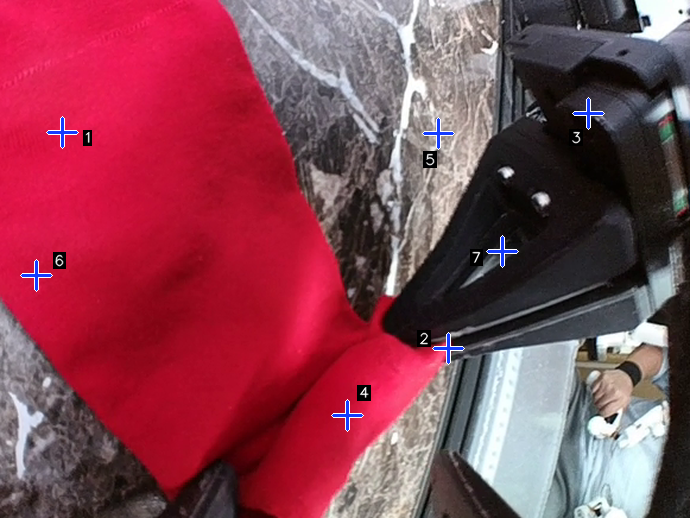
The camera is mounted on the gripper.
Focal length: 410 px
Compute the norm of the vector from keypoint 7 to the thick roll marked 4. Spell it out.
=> Eight centimetres
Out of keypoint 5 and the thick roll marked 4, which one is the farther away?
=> Keypoint 5
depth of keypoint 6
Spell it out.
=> Six centimetres
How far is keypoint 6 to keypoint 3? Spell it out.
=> Eleven centimetres
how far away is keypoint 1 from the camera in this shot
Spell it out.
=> Six centimetres
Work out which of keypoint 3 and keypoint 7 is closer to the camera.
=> Keypoint 3
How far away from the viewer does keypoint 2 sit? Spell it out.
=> Twelve centimetres
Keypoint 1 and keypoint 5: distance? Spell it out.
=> Seventeen centimetres
